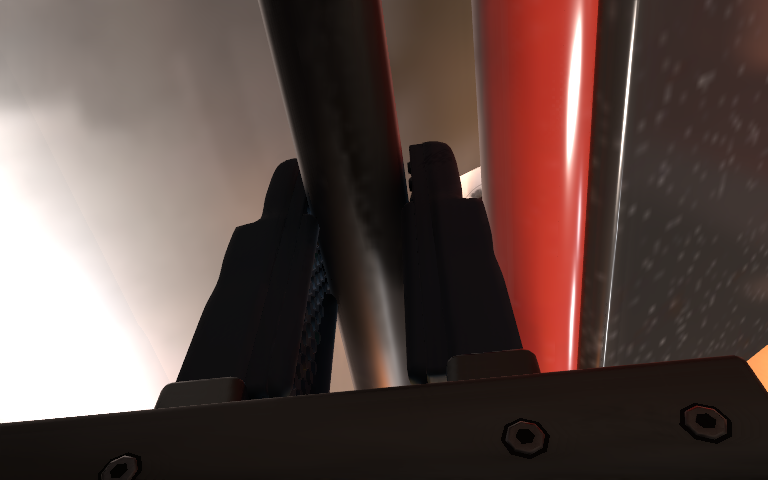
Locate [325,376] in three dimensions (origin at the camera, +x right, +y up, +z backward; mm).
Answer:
(-12, -27, -116)

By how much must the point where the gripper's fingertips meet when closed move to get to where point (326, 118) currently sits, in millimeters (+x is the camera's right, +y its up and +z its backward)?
(-7, 11, 45)

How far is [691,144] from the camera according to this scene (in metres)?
0.160

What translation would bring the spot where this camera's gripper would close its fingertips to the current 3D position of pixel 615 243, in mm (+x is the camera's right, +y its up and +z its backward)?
(67, -12, -8)

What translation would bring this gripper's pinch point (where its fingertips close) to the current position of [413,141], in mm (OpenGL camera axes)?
(22, 51, -217)

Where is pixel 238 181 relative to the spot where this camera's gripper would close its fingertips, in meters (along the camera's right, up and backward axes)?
(-0.074, 0.020, -0.159)

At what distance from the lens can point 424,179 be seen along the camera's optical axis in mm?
128

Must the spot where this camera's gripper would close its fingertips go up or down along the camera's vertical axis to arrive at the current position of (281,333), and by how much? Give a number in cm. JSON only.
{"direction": "down", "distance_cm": 2.6}

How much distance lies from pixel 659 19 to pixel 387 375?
4.08 inches

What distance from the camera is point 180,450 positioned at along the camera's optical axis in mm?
65

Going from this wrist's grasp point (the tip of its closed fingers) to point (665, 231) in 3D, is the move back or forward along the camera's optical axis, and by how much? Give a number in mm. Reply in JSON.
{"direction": "forward", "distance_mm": 19}

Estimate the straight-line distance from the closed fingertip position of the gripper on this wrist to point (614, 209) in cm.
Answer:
6.5

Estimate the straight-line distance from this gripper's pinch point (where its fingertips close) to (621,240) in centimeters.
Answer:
7.0

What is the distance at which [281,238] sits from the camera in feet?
0.383

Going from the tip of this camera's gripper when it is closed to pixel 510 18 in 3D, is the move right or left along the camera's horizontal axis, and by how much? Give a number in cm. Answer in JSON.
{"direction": "right", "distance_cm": 3.4}

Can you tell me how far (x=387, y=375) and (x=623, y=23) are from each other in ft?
0.321

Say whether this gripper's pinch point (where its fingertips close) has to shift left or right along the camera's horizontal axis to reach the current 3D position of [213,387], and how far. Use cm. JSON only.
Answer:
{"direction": "left", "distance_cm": 2.0}

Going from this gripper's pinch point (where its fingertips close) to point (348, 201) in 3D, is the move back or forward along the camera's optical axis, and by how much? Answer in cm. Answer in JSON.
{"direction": "back", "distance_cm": 3.5}

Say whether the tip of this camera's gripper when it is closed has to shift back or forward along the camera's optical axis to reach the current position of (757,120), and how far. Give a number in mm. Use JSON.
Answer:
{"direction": "forward", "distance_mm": 22}

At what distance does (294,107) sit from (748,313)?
0.699 feet
